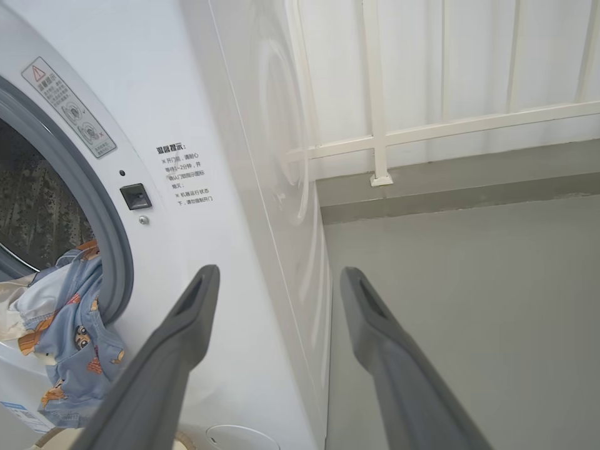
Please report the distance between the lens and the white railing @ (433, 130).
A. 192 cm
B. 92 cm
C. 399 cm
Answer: B. 92 cm
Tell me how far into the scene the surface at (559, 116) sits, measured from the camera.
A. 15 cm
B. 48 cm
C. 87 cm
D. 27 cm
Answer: C. 87 cm
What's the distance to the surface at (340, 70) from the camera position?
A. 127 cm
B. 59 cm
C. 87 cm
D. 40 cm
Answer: C. 87 cm
